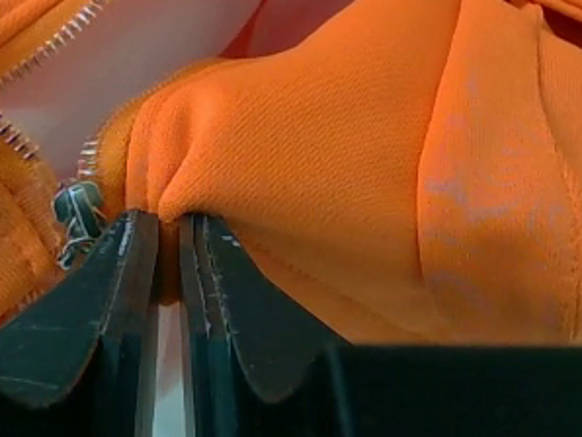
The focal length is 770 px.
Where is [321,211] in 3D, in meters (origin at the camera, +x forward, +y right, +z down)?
(0.155, 0.005, -0.002)

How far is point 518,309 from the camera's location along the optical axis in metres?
0.172

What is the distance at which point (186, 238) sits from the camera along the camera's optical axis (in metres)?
0.132

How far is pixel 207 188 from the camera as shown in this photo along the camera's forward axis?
0.469 ft

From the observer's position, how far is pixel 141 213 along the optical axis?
140mm

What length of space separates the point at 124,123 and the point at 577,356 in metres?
0.136

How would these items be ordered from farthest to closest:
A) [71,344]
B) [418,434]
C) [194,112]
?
[194,112]
[71,344]
[418,434]

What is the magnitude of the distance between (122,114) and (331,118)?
0.148 feet

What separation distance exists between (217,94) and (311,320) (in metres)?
0.071

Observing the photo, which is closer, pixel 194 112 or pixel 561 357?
pixel 561 357

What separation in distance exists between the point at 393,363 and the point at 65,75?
5.66 inches

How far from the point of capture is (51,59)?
161mm

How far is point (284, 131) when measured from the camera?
0.503 feet

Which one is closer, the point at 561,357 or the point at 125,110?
the point at 561,357

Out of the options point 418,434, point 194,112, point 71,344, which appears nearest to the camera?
point 418,434

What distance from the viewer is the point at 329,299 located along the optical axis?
16.4cm

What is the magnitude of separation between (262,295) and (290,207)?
5.2 centimetres

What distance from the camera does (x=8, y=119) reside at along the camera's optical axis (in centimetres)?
14.3

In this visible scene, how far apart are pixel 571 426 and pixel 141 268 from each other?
86 millimetres

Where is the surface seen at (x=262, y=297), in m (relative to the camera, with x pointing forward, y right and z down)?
(0.100, -0.004, 0.010)

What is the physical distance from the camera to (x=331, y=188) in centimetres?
15.6

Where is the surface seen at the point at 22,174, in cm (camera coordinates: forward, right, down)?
(14.5, -5.2, -0.8)
